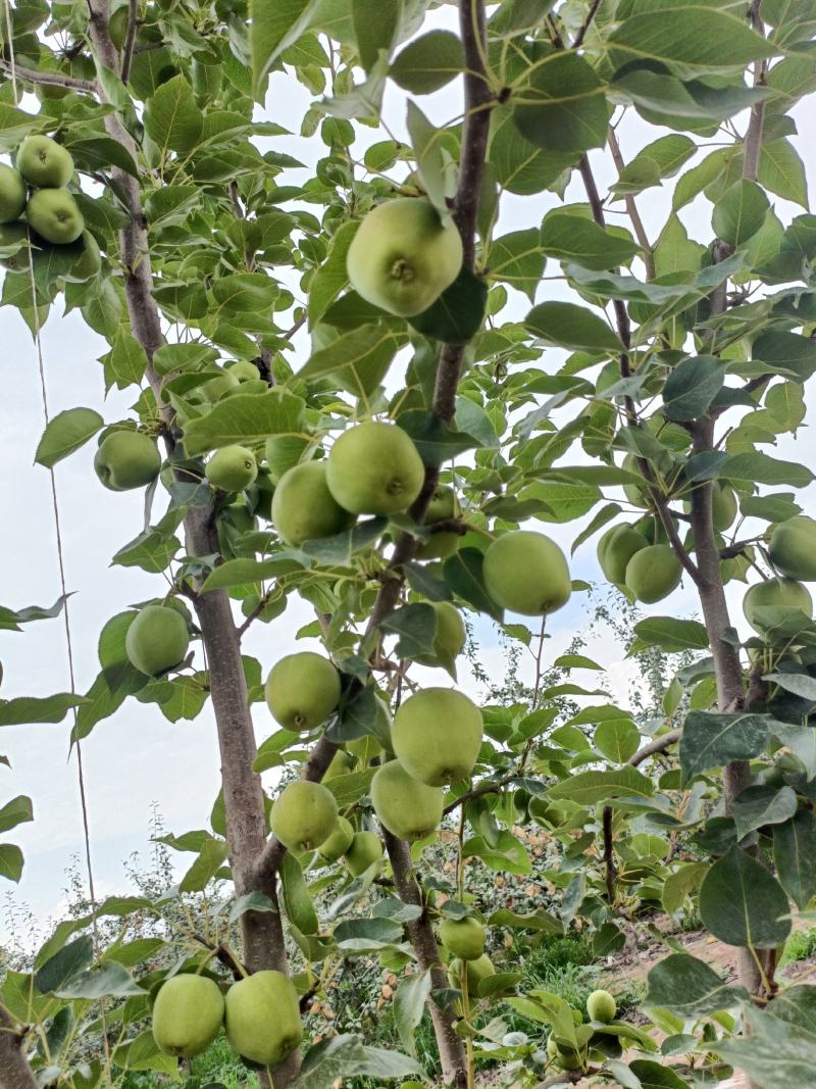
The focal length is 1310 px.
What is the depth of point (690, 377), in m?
1.163
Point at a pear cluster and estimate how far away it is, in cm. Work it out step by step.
Position in the image: (238, 1011)
Edge pixels: (152, 1013), (299, 1019)
Apparent span = √((299 - 152)² + (1019 - 1013)²) = 147 px
True span ≈ 12.4 cm
Distance from the camera = focal length × true span / apparent span = 1310 × 12.4 / 147 = 110.5 cm
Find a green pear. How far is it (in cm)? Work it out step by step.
Position in the image: (404, 256)
Edge pixels: (369, 302), (438, 212)
Apparent span = √((438 - 369)² + (302 - 212)²) = 113 px
True span ≈ 6.9 cm
Distance from the camera = focal length × true span / apparent span = 1310 × 6.9 / 113 = 80.0 cm
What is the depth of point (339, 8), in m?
0.862
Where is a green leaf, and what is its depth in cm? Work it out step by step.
Position in the image: (245, 421)
Edge pixels: (184, 438), (303, 404)
Apparent span = √((303 - 184)² + (438 - 404)²) = 124 px
True span ≈ 8.9 cm
Distance from the camera = focal length × true span / apparent span = 1310 × 8.9 / 124 = 94.0 cm
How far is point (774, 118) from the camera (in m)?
1.402
